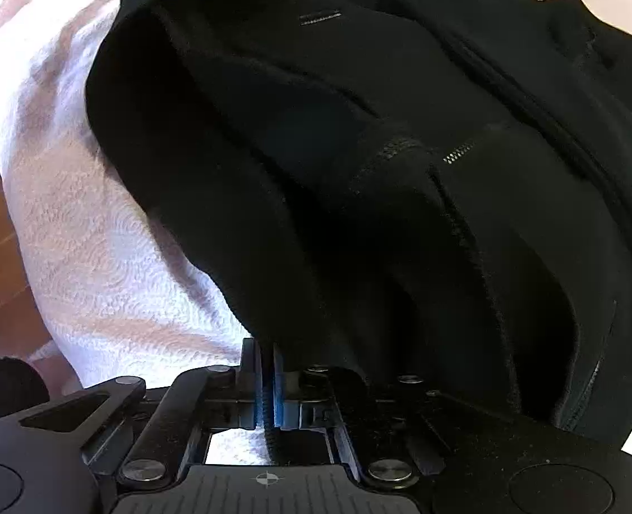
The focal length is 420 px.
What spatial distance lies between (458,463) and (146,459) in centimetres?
5.0

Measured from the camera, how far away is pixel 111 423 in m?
0.068

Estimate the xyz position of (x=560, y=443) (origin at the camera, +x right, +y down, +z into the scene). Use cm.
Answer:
(4.5, 3.3, 6.1)

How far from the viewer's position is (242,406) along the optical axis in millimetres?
92

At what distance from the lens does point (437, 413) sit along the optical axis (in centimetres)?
7.7

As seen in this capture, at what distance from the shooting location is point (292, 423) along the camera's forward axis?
9.8 centimetres

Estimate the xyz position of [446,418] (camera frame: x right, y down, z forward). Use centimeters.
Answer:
(2.6, 3.1, 7.4)

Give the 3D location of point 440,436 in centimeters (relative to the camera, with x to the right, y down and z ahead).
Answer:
(2.3, 3.2, 6.8)

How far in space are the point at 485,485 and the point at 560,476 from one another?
0.014 metres

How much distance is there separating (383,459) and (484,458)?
0.057ft

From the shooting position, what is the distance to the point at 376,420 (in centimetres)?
7.4

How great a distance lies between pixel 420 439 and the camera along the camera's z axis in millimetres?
72

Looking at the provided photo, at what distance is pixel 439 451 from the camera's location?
0.214 feet

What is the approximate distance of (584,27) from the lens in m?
0.376

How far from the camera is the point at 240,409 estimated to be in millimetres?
92

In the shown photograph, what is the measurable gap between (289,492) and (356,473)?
0.47 inches

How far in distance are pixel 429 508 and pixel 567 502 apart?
0.073 ft

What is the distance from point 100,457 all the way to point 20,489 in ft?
0.058
